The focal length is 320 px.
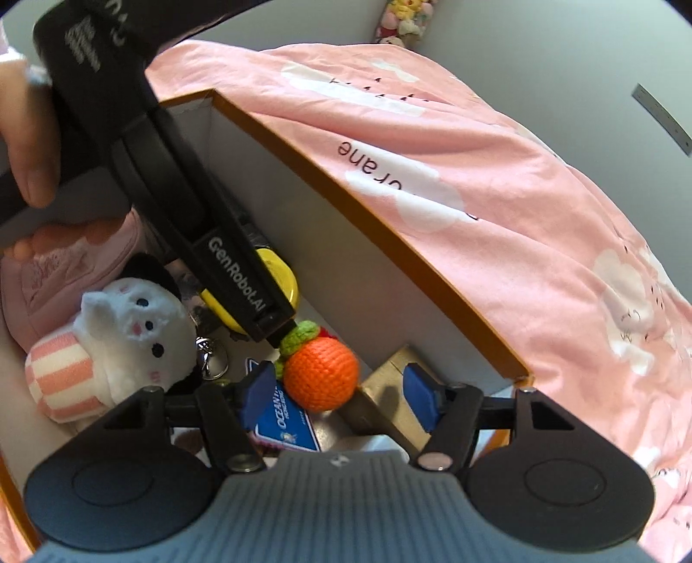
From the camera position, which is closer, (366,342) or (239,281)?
(239,281)

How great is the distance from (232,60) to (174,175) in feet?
1.426

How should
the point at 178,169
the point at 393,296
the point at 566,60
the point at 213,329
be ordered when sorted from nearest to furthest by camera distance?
1. the point at 178,169
2. the point at 393,296
3. the point at 213,329
4. the point at 566,60

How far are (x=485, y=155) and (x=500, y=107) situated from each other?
1.582 meters

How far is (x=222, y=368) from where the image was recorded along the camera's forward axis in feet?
0.689

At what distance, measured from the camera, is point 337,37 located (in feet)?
4.664

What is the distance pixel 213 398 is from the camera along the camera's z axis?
0.268 ft

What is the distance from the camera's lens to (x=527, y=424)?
0.064 metres

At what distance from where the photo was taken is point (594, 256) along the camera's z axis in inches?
12.42

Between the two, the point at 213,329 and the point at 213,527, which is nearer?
the point at 213,527

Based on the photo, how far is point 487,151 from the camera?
33.8 cm

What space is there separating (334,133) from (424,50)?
73.00 inches

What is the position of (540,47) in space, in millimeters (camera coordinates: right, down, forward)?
(1047, -1275, 1081)

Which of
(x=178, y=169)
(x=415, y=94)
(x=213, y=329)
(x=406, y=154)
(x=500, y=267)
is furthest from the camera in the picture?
(x=415, y=94)

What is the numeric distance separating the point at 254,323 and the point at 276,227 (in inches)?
5.41

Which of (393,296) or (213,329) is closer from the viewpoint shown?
(393,296)

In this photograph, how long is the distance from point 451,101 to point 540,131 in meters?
1.218

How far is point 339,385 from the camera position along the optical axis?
16.2cm

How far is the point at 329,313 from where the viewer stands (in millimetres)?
243

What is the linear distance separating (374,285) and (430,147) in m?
0.243

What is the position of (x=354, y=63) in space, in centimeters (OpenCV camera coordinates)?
(3.3, -50.7, 59.4)

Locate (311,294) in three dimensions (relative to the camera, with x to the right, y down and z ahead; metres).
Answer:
(-0.022, 0.002, 0.249)

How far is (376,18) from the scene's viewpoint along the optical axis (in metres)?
1.425
